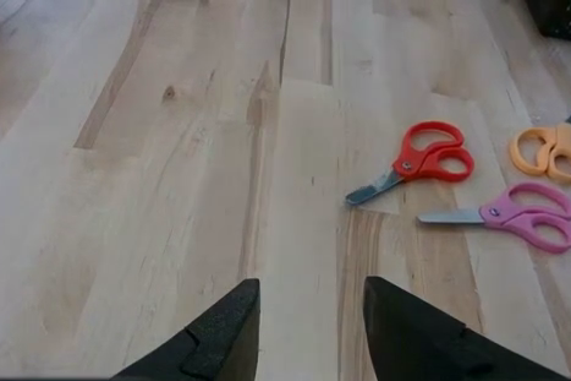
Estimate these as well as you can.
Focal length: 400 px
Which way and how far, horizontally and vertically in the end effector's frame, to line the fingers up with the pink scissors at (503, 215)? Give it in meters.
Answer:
Move the gripper 0.141 meters right and 0.029 meters down.
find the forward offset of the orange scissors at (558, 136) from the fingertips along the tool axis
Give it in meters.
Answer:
It's 0.230 meters.
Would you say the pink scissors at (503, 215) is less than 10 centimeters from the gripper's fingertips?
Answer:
Nope
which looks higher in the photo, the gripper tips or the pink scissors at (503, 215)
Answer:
The pink scissors at (503, 215) is higher in the photo.
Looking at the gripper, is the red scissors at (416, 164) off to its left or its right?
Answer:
right
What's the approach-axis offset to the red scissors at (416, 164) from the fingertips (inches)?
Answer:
Close to 7.1 inches.
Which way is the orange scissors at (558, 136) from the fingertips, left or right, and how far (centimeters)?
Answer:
Best guess: 21.9 centimeters right.
